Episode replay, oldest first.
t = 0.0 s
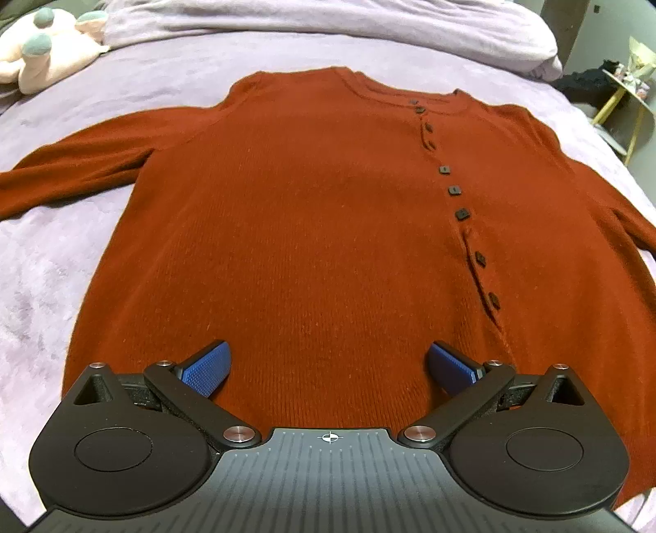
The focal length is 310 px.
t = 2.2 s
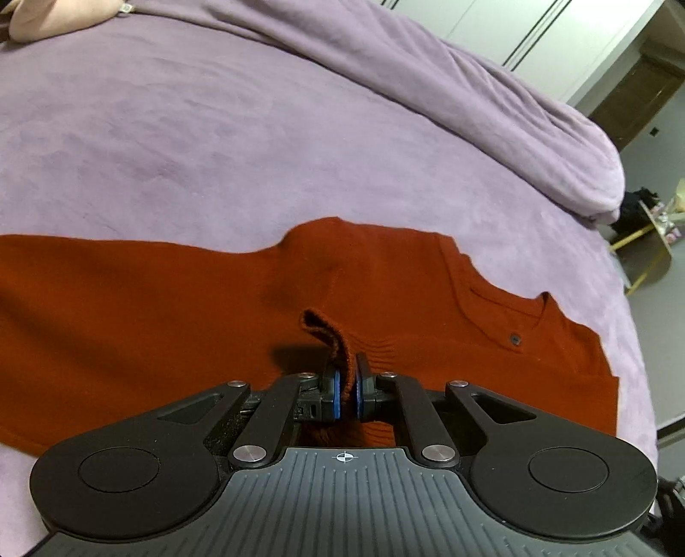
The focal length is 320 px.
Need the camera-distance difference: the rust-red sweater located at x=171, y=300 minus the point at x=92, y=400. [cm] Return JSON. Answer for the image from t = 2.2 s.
{"result_cm": 5.1}
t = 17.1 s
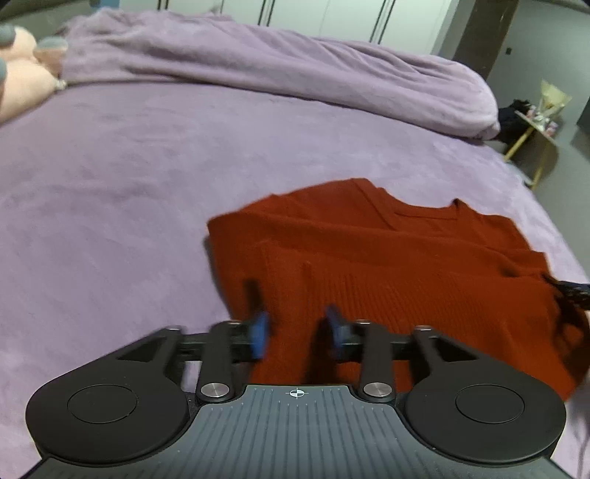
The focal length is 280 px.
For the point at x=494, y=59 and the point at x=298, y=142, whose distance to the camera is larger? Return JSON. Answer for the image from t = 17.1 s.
{"result": "point at x=494, y=59"}
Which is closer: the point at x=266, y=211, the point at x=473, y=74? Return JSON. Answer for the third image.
{"result": "point at x=266, y=211"}
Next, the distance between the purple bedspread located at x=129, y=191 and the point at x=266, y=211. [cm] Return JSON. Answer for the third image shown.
{"result_cm": 15.4}
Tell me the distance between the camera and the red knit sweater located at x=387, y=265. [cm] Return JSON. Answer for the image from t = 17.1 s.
{"result_cm": 23.1}
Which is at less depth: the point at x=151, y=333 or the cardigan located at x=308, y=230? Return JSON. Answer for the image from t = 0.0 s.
{"result": "point at x=151, y=333"}
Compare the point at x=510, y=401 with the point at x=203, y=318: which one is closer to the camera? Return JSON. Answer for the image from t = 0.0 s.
{"result": "point at x=510, y=401"}
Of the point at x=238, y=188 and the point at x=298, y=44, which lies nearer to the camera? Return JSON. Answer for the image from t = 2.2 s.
{"result": "point at x=238, y=188"}
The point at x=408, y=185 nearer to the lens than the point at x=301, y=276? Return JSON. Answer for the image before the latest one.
{"result": false}
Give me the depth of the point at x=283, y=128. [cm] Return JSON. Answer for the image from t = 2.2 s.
{"result_cm": 31.8}
